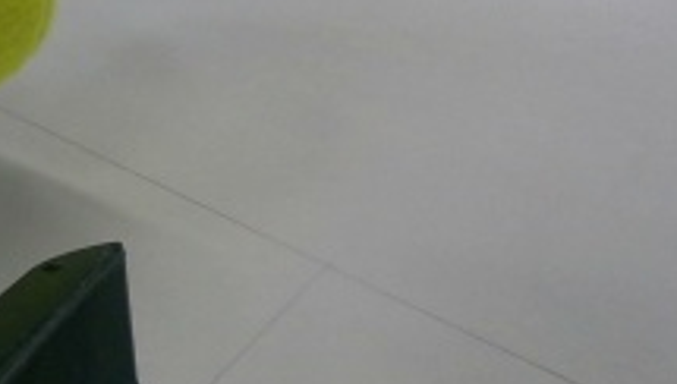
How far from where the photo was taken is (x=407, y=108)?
0.878 feet

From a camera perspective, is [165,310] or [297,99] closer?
[165,310]

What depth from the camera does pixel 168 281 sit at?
0.718 feet

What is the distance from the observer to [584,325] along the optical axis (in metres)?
0.18

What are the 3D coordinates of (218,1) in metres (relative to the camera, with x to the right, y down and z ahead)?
(-0.062, -0.098, 0.363)

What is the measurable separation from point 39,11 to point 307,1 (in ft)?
0.56

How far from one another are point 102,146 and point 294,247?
4.29 inches

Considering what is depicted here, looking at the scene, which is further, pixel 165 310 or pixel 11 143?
pixel 11 143

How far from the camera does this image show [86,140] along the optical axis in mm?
287

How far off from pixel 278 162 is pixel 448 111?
0.220 feet

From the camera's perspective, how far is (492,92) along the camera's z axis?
267 millimetres

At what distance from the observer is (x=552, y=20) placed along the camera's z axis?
0.30 metres

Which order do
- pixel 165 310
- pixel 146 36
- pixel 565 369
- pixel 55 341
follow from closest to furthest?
1. pixel 55 341
2. pixel 565 369
3. pixel 165 310
4. pixel 146 36

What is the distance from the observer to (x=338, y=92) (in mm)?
284

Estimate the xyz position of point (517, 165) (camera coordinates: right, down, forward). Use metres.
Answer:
(0.061, -0.009, 0.234)

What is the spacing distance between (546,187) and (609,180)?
2.0 centimetres

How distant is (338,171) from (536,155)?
69 millimetres

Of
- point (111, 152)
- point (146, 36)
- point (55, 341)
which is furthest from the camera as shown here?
point (146, 36)

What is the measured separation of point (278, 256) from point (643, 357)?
0.11 m

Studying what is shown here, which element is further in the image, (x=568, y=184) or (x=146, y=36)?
(x=146, y=36)

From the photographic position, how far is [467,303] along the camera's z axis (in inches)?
7.61

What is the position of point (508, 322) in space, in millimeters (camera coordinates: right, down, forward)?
(47, 36, 186)

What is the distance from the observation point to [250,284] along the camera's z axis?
212 millimetres
